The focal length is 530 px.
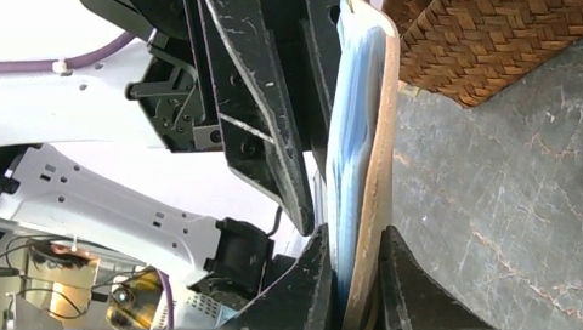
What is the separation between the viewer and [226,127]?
0.752ft

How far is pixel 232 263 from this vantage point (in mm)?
564

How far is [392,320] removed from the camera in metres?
0.083

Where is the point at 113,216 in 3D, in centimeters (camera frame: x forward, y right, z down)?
(51.4, -16.3, 4.8)

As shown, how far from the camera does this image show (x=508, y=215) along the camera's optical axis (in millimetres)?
280

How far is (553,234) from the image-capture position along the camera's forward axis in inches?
9.32

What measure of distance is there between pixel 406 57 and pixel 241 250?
0.326 meters

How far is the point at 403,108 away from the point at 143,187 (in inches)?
20.85

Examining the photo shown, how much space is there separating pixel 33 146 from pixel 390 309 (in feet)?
1.557

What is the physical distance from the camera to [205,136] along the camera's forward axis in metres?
0.243

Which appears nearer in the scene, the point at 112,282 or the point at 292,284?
the point at 292,284

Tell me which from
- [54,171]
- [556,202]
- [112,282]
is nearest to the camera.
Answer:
[556,202]

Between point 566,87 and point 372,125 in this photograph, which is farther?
point 566,87

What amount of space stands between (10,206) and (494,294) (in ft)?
1.328

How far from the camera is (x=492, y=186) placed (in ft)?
1.000

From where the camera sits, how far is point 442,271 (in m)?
0.340

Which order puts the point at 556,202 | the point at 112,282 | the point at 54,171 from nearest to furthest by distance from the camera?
the point at 556,202 < the point at 54,171 < the point at 112,282

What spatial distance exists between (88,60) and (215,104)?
7.23 inches

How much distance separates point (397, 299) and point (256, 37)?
5.06 inches

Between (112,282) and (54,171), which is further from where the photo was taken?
(112,282)

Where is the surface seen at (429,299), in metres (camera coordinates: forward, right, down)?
(0.088, 0.024, 0.023)

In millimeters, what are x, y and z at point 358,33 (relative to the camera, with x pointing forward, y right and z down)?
(103, 13, -26)

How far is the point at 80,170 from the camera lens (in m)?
0.513
